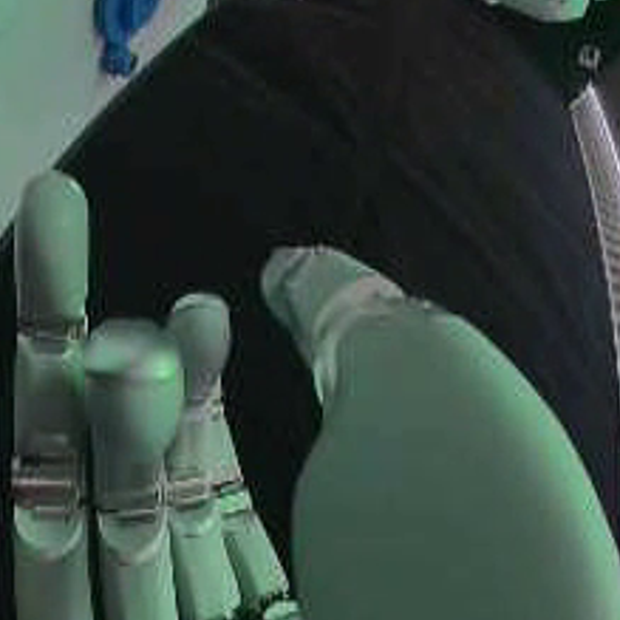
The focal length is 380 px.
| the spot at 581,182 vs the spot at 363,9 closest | the spot at 363,9 |
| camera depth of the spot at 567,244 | 1.81 meters |
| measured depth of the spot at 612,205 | 2.11 meters |
